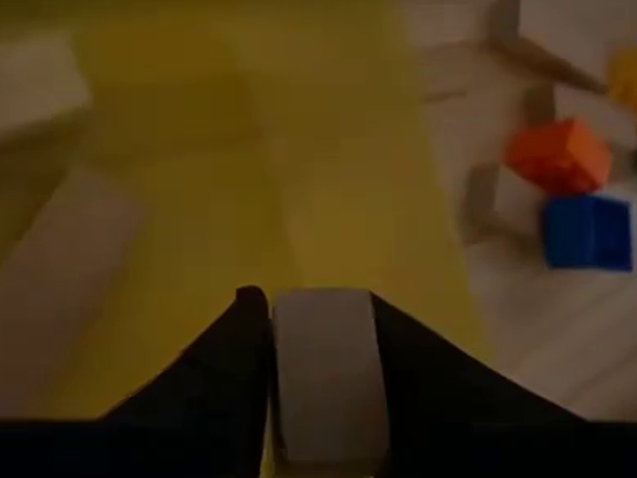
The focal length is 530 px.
Question: gripper aperture needed for the small blue block at (x=584, y=223)? Tell me briefly.
Answer: Close to 37 mm.

Question: Nearer to camera: the small blue block at (x=584, y=223), or the plain tan wooden block at (x=43, y=295)? Tell me briefly.
Answer: Closer: the plain tan wooden block

